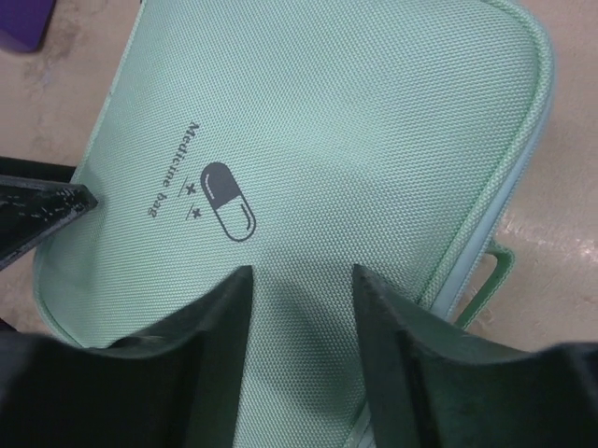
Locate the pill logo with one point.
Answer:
(229, 200)

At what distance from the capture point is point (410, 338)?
0.248 feet

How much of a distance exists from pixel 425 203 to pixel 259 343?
0.304 ft

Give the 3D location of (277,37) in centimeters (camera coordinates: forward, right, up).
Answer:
(16.8, -1.3, 8.8)

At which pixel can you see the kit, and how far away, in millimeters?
[327,112], 156 millimeters

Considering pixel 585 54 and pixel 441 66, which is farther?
pixel 585 54

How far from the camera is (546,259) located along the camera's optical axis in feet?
0.687

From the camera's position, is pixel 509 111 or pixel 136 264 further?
pixel 136 264

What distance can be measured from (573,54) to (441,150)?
0.473 feet

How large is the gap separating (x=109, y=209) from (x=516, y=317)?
239mm

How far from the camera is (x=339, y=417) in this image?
147 millimetres

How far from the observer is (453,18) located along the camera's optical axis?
0.466ft

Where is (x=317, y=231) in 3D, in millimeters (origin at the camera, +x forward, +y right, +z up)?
(154, 4, 0)

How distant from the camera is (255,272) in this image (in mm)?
163

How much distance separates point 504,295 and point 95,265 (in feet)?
0.772

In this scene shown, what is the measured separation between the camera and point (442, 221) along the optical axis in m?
0.140

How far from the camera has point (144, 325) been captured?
18.5cm

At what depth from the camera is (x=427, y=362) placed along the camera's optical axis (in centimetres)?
6.3

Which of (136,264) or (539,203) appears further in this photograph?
(539,203)
